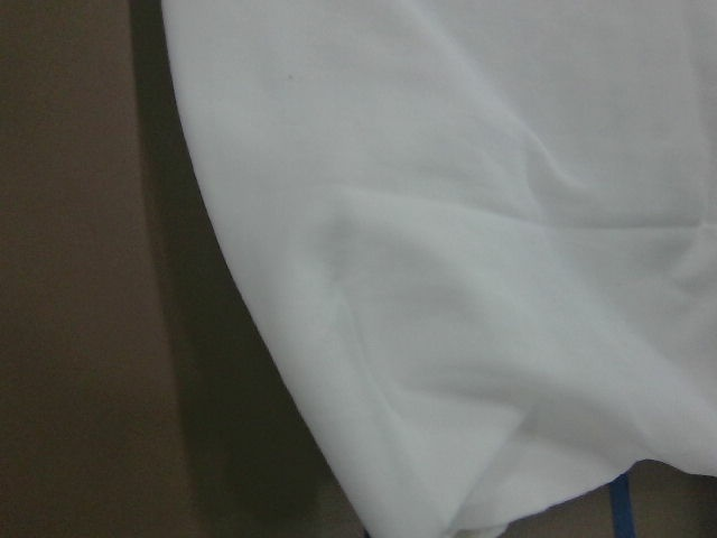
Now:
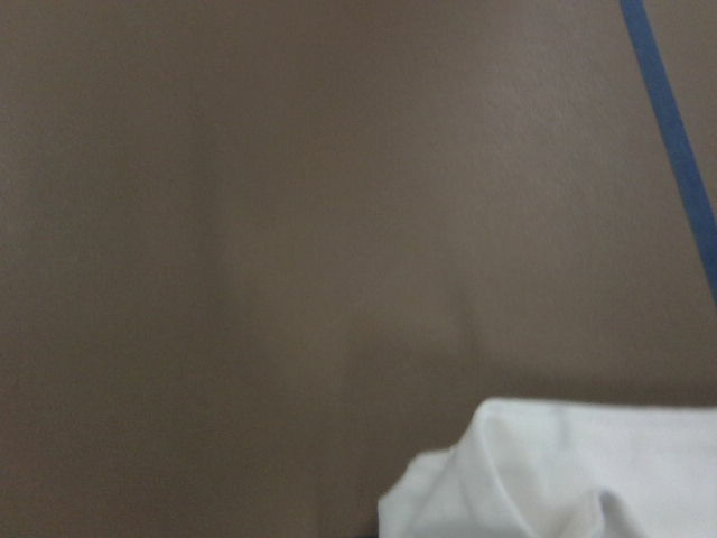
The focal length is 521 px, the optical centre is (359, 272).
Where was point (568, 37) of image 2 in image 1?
out of view
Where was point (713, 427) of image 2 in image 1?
out of view
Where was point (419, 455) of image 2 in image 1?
out of view
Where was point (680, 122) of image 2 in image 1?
out of view
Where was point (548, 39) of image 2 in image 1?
out of view
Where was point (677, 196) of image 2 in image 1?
out of view
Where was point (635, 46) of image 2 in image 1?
out of view
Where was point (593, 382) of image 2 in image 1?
out of view
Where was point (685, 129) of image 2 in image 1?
out of view
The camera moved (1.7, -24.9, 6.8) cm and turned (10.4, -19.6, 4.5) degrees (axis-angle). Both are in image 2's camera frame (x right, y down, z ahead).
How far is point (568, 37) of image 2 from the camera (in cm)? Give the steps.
In image 1: out of view, so can't triangulate
Depth ≈ 22.1 cm
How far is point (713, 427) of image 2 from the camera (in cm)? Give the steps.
In image 1: out of view, so can't triangulate
Depth ≈ 17.4 cm
